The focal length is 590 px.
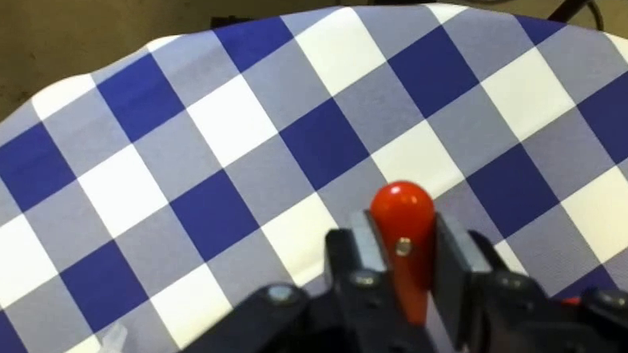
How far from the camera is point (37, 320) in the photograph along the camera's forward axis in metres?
0.360

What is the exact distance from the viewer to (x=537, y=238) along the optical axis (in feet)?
1.193

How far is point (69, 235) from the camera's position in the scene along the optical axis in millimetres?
364

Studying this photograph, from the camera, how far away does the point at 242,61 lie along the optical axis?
1.217ft

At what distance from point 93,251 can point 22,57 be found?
37.30 inches

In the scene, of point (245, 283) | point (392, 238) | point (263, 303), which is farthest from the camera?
point (245, 283)

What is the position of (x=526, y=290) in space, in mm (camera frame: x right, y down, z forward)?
(46, 25, 128)

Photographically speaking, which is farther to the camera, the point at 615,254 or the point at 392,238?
the point at 615,254

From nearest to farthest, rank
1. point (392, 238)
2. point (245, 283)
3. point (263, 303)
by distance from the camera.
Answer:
point (263, 303) < point (392, 238) < point (245, 283)

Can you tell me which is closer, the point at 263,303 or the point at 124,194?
the point at 263,303

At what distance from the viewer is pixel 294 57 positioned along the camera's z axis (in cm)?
37.1

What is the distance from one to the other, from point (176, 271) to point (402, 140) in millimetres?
163

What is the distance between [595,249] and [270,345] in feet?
1.032

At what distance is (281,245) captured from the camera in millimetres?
364

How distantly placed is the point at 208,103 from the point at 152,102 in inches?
1.42

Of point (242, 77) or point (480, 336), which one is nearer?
point (480, 336)

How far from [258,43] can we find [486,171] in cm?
16.3

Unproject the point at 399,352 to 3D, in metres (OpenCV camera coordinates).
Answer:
(0.014, 0.029, 0.097)

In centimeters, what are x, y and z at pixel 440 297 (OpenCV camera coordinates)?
(3.5, 3.3, 16.2)

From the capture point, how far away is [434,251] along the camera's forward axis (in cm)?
17.0

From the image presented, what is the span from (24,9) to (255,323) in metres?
1.246

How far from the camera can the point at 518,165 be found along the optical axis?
0.367 meters

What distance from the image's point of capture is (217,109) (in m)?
0.369
